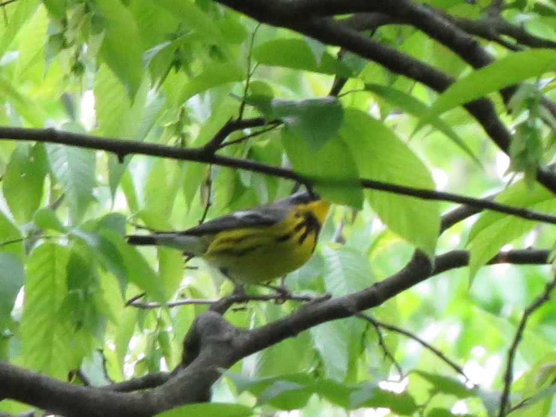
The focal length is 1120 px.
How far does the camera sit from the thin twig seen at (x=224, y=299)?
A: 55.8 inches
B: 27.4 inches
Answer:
B
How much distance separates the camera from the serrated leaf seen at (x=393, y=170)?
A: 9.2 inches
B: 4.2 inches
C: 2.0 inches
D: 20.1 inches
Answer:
D
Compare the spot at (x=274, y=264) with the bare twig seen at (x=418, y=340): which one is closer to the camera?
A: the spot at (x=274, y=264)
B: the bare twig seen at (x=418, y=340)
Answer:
B
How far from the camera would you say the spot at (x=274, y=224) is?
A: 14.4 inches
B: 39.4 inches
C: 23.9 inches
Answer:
B
